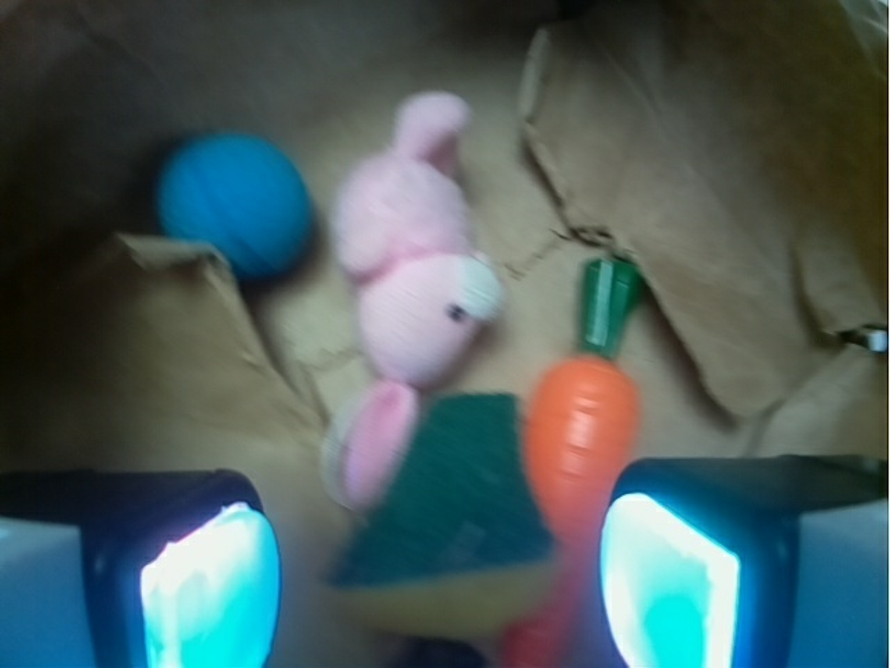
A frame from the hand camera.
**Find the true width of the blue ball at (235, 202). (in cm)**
Approximately 4.1 centimeters.

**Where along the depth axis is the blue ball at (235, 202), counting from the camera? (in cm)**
Close to 11.3 centimeters.

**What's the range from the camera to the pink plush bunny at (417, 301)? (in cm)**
11.2 centimeters from the camera.

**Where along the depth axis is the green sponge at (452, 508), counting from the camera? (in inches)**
It's roughly 3.7 inches from the lens.

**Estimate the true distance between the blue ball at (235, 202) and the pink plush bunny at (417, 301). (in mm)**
Approximately 52 millimeters.

